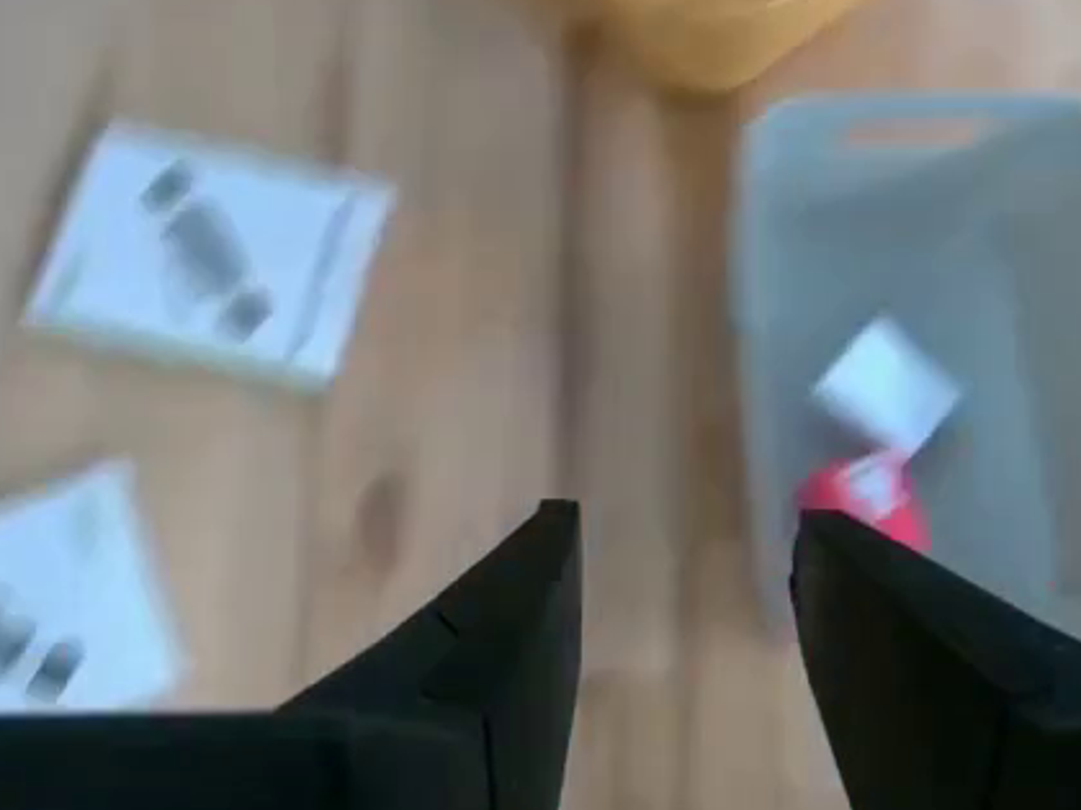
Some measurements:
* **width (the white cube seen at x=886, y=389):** 4.5 cm
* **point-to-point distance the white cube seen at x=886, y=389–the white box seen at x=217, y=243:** 26.4 cm
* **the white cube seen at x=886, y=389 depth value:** 31.8 cm
